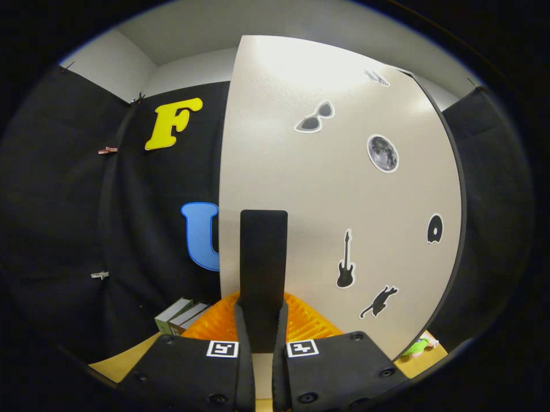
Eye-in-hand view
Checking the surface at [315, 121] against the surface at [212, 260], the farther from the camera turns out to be the surface at [212, 260].
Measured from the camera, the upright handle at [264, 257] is 0.116 m away.
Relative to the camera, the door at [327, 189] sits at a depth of 0.172 m.
